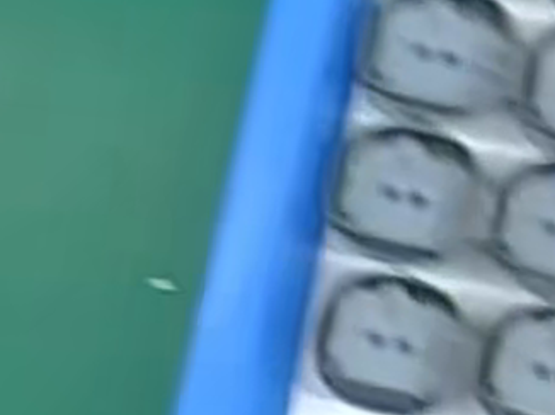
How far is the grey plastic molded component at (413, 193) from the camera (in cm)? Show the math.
Edges: (334, 194), (475, 193)
Real size ≈ 2.5 cm
Size in pixels = sqrt((475 - 334)^2 + (194 - 193)^2) = 141 px
Focal length ≈ 1320 px
Depth = focal length * real size / size in pixels = 1320 * 2.5 / 141 = 23.4 cm
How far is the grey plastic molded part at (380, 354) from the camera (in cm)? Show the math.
Edges: (316, 341), (460, 341)
Real size ≈ 2.6 cm
Size in pixels = 460 - 316 = 144 px
Depth = focal length * real size / size in pixels = 1320 * 2.6 / 144 = 23.8 cm
